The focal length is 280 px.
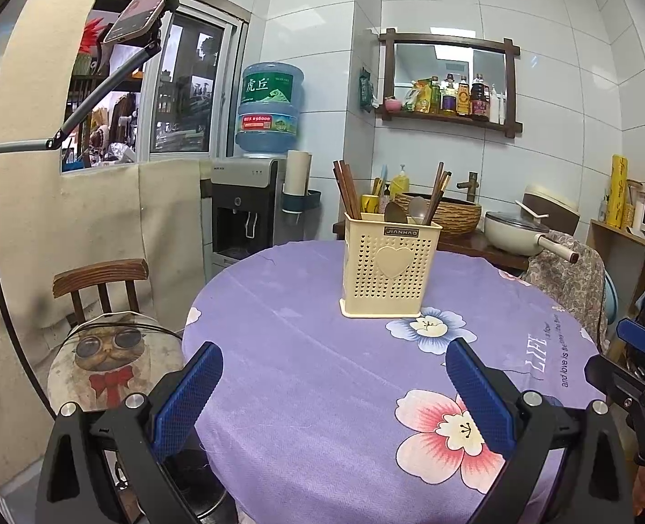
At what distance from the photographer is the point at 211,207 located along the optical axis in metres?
1.112

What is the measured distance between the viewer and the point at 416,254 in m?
0.398

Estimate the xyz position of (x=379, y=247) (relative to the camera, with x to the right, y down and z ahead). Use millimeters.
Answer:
(81, -21, 390)

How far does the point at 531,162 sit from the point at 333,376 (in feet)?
4.691

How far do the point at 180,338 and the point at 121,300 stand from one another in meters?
0.507

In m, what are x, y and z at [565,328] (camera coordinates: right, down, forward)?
(0.476, 0.132, 0.380)

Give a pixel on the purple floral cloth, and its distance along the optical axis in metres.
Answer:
(318, 365), 0.316 metres

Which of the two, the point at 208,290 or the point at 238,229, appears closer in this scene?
the point at 208,290

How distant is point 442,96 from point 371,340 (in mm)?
1283

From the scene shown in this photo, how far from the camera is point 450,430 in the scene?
21.6cm

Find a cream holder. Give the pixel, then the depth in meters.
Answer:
(389, 270), 0.404 meters

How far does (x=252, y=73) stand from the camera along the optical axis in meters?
0.894

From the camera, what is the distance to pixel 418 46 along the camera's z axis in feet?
3.650

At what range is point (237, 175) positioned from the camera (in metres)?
0.998

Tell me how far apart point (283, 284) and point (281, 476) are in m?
0.377

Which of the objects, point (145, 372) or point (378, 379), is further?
point (145, 372)

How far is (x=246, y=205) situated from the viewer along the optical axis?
3.383ft

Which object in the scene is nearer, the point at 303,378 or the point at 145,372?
the point at 303,378

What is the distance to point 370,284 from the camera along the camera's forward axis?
1.353 feet
